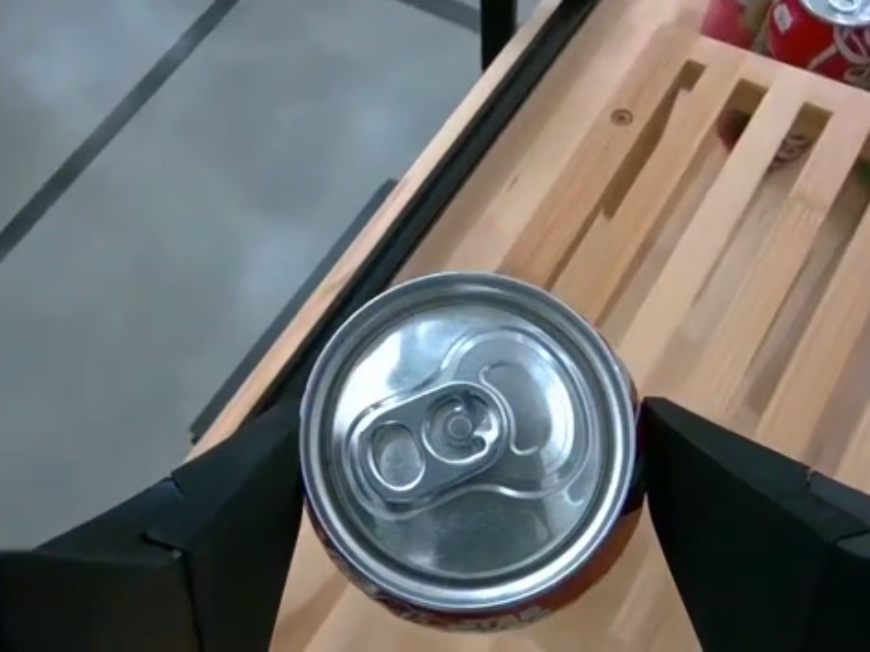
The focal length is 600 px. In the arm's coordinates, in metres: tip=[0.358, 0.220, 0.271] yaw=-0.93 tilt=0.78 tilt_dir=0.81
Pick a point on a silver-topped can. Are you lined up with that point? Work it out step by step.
Silver-topped can: pixel (470, 410)
Going straight down, the gripper lands at: (473, 429)
Error right in the image ≈ 0.001 m
Error up in the image ≈ -0.001 m
Image right, in the arm's axes = (cos(yaw), sin(yaw)) = (cos(-0.93), sin(-0.93)) = (0.598, -0.802)
Image up, in the arm's axes = (-sin(yaw), cos(yaw)) = (0.802, 0.598)
Move = error right × image right + error up × image up = 0.001 × (0.598, -0.802) + (-0.001) × (0.802, 0.598) = (0.000, -0.001) m
Goal = tip + move = (0.358, 0.220) + (0.000, -0.001) = (0.358, 0.219) m
Length of the move = √(0.000² + (-0.001)²) = 0.001 m
Lined up (within 0.02 m)? 0.001 < 0.02, so yes
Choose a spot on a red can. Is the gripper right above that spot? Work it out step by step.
Red can: pixel (828, 26)
Going straight down, the gripper lands at: (473, 429)
Error right in the image ≈ 0.186 m
Error up in the image ≈ 0.246 m
Image right, in the arm's axes = (cos(yaw), sin(yaw)) = (cos(-0.93), sin(-0.93)) = (0.598, -0.802)
Image up, in the arm's axes = (-sin(yaw), cos(yaw)) = (0.802, 0.598)
Move = error right × image right + error up × image up = 0.186 × (0.598, -0.802) + 0.246 × (0.802, 0.598) = (0.309, -0.002) m
Goal = tip + move = (0.358, 0.220) + (0.309, -0.002) = (0.667, 0.218) m
Length of the move = √(0.309² + (-0.002)²) = 0.309 m
Lined up (within 0.02 m)? 0.309 ≥ 0.02, so no
